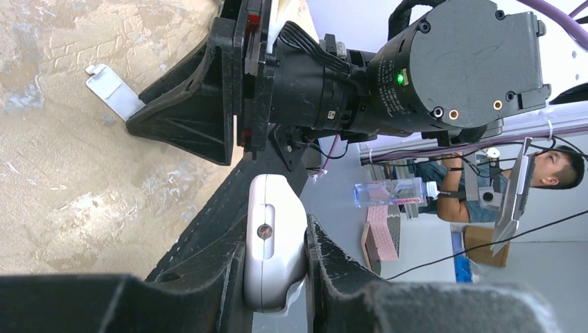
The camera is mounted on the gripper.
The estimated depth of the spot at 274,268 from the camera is 0.103 meters.
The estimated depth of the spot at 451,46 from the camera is 0.125 meters.
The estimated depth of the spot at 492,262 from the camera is 2.726 meters.
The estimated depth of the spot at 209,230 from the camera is 0.290 meters.
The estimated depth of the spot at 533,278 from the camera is 2.519 meters.
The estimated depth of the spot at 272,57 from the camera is 0.157 meters.
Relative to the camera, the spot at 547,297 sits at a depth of 2.359 meters.
